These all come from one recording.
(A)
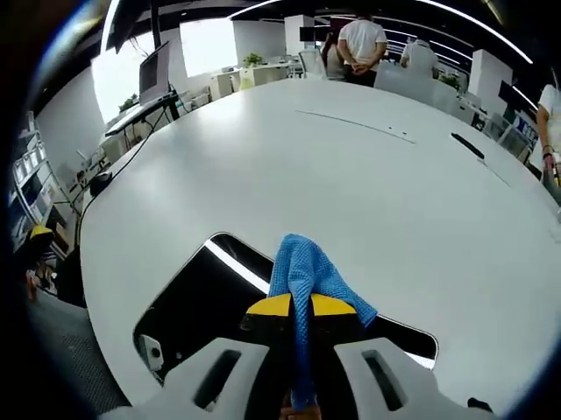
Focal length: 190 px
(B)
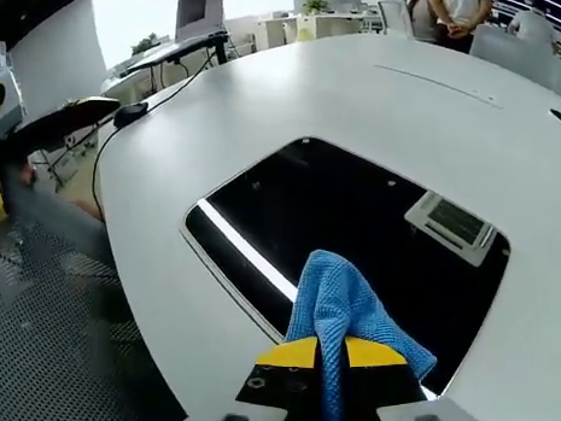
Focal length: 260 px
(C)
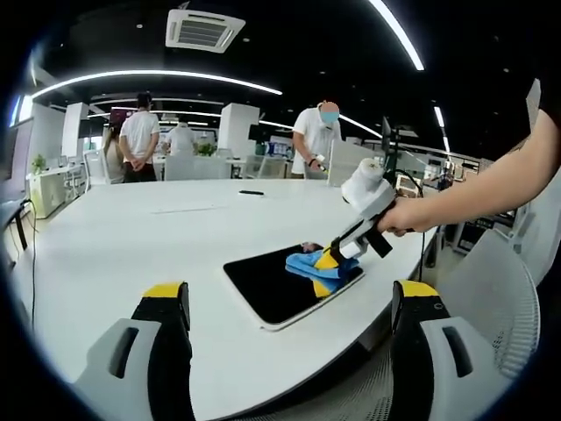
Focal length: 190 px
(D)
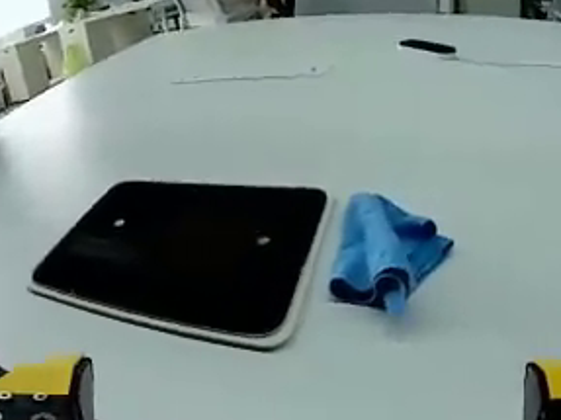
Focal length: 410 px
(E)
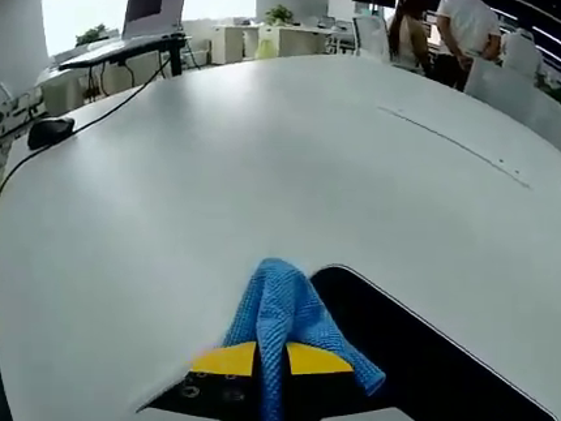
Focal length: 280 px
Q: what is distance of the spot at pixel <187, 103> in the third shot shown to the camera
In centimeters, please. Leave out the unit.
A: 506.9
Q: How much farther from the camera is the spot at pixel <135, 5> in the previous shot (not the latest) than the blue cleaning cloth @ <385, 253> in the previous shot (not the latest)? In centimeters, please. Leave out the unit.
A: 345.3
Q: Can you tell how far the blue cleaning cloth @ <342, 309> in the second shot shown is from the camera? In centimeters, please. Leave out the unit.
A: 10.6
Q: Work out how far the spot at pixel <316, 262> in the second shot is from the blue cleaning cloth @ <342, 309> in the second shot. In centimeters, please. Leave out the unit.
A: 3.4
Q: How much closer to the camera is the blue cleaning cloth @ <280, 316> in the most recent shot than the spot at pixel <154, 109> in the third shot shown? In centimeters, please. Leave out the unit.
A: 442.1
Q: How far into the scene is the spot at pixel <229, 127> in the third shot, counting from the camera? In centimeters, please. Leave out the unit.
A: 577.6
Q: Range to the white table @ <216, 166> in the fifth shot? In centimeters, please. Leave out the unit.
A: 25.6
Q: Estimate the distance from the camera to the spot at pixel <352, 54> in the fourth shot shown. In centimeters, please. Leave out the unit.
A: 72.0
